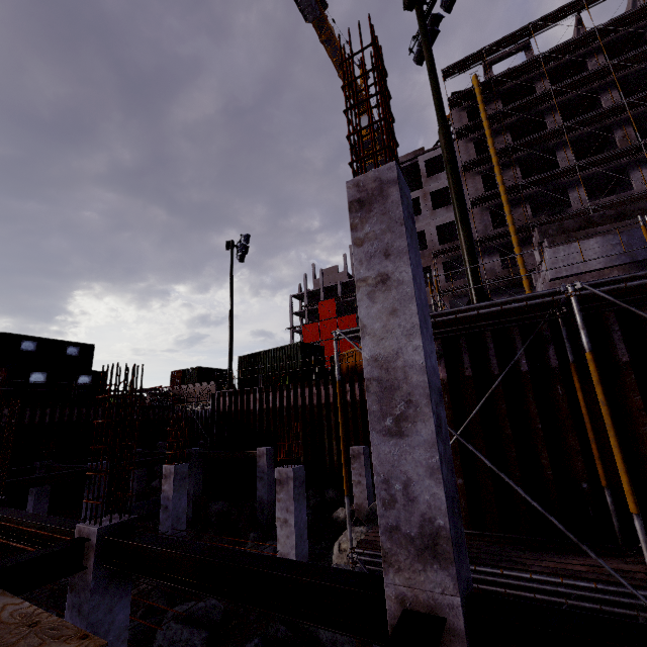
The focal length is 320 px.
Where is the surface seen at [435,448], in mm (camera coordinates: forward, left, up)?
(2742, -947, -1058)

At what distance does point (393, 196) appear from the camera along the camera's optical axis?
344 centimetres

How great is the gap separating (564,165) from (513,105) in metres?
7.39

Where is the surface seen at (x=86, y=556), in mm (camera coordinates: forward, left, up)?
(4734, 3469, -3410)

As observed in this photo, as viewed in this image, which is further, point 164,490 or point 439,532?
point 164,490

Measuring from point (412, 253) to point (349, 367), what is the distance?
15.8 metres

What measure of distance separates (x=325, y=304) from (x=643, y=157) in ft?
153

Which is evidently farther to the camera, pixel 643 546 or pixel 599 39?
pixel 599 39

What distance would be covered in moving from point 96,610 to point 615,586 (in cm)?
686

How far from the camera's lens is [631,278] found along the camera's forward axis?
4.75 m

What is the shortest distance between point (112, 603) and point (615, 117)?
4119cm

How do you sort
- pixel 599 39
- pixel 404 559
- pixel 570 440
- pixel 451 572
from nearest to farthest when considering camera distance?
1. pixel 451 572
2. pixel 404 559
3. pixel 570 440
4. pixel 599 39

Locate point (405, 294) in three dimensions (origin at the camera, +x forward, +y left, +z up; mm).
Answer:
(3148, -802, 280)

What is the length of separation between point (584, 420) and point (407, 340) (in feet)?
15.7

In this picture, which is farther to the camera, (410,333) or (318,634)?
(318,634)

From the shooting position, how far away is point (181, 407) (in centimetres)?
3303

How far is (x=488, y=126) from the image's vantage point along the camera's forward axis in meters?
29.7

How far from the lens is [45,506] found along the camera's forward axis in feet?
51.7

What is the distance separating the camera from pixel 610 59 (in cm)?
3009

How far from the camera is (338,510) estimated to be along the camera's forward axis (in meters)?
13.2

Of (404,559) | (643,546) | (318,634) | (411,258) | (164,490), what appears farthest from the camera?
(164,490)

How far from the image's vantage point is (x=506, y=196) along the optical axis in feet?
90.7

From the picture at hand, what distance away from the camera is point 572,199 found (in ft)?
89.5
